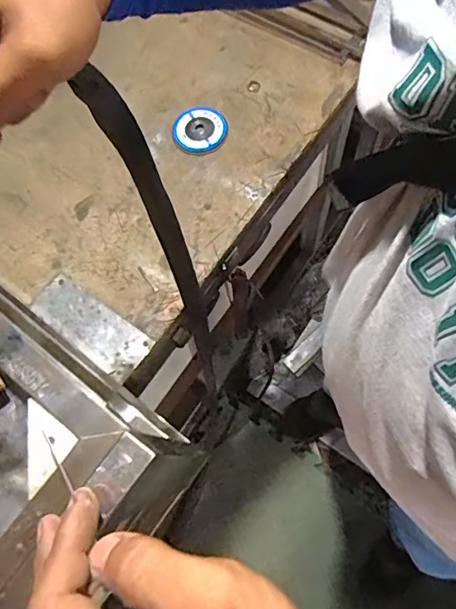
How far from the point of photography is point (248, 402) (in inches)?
55.79

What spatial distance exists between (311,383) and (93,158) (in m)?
0.921

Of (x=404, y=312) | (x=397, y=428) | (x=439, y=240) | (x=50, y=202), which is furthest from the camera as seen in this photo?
(x=50, y=202)

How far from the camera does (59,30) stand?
239mm

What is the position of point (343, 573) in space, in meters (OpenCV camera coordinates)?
(0.297, 0.678, 1.295)

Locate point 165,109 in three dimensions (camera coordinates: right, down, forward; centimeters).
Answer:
(-10.8, -34.3, 81.8)

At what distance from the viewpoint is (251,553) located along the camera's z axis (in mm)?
1310

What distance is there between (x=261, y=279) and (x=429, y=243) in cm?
79.6

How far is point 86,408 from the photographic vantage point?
32.7cm

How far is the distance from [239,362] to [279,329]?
15.1 cm

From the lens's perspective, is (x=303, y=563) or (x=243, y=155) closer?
(x=243, y=155)

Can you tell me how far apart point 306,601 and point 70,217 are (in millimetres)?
1097

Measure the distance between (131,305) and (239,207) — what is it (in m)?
0.226

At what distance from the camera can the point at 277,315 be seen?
1.491 m

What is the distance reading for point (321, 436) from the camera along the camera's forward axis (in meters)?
1.390

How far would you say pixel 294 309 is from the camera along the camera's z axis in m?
1.530

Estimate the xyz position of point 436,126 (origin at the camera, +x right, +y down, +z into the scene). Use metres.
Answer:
(0.103, -0.088, 0.228)

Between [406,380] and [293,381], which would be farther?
[293,381]

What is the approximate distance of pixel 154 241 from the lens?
74.7 cm

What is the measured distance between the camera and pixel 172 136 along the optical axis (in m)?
0.795

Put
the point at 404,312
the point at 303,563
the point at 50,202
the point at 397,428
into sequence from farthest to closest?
the point at 303,563
the point at 50,202
the point at 397,428
the point at 404,312

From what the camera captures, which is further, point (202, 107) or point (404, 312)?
point (202, 107)

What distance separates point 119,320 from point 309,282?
0.921 meters
